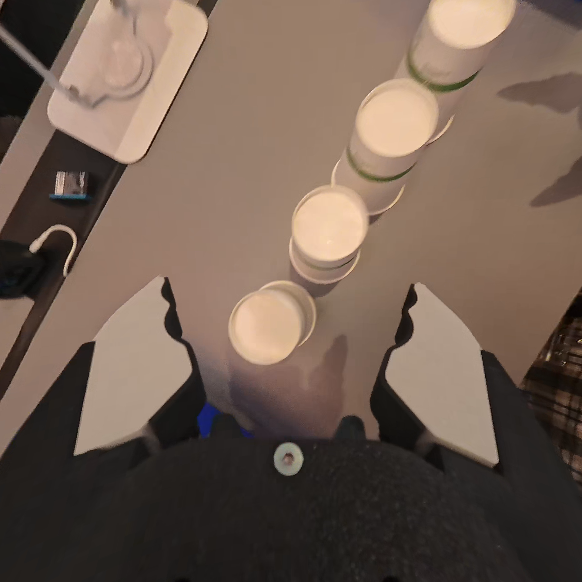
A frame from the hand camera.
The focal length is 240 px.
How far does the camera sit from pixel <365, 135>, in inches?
8.0
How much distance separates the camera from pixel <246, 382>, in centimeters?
32.2
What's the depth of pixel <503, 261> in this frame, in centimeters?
29.2
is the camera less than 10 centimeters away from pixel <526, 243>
no
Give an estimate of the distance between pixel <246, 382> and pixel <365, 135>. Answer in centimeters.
30.2
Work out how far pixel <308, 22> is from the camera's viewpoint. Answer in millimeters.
317
